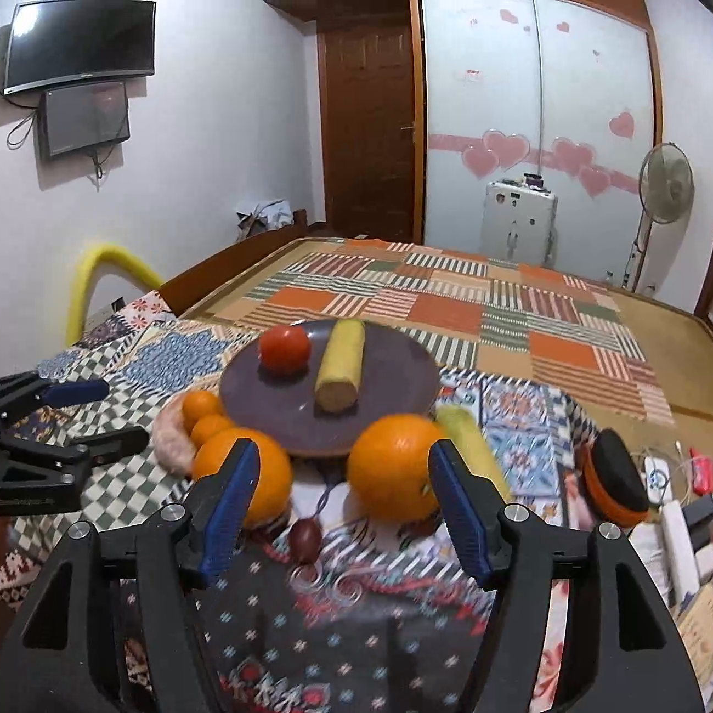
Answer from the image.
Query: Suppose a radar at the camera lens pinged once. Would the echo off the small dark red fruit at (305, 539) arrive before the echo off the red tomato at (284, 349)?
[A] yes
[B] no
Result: A
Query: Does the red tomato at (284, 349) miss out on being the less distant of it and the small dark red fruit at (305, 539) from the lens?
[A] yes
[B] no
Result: A
